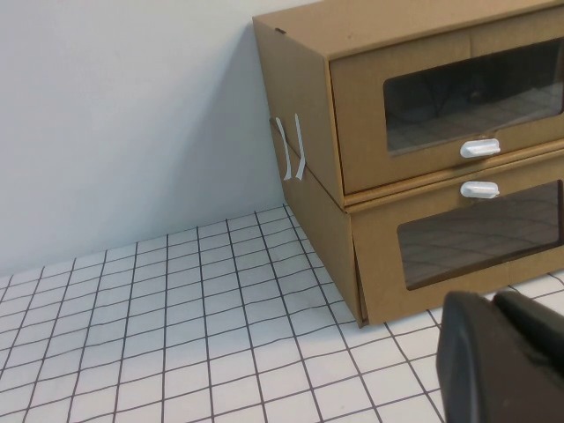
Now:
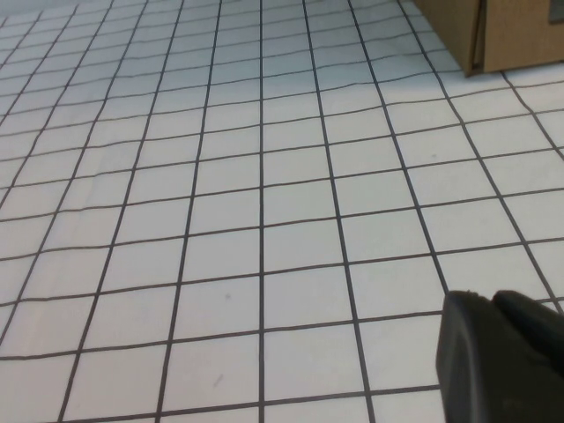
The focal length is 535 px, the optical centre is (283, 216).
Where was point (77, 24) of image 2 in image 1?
[45, 289]
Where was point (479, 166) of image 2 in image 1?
[375, 415]
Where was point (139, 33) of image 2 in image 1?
[101, 297]
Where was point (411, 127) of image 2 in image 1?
[324, 380]
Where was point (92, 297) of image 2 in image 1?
out of view
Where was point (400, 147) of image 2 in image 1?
[318, 401]
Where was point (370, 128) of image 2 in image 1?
[294, 383]
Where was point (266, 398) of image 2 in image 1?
out of view
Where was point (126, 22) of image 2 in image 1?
[88, 285]
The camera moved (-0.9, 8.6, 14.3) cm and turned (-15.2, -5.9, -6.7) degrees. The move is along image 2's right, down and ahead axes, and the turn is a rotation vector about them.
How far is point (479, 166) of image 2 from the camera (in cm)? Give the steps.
Match in image 1: (375, 415)
Lens distortion: small
With the camera's turn undone = (375, 415) rotated by (15.2, 5.9, 6.7) degrees = (410, 279)
Shift in y = 279 - 166 = 113 px
Pixels from centre = 279 - 216 = 63 px
Depth = (focal length * move down - pixels from centre * move ahead) / shift = (535 * 8.6 - 63 * 14.3) / 113 = (4601 - 900.9) / 113 = 3700.1 / 113 = 32.7 cm
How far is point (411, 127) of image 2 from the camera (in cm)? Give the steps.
Match in image 1: (324, 380)
Lens distortion: small
With the camera's turn undone = (324, 380) rotated by (15.2, 5.9, 6.7) degrees = (366, 241)
Shift in y = 241 - 127 = 114 px
Pixels from centre = 241 - 216 = 25 px
Depth = (focal length * move down - pixels from centre * move ahead) / shift = (535 * 8.6 - 25 * 14.3) / 114 = (4601 - 357.5) / 114 = 4243.5 / 114 = 37.2 cm
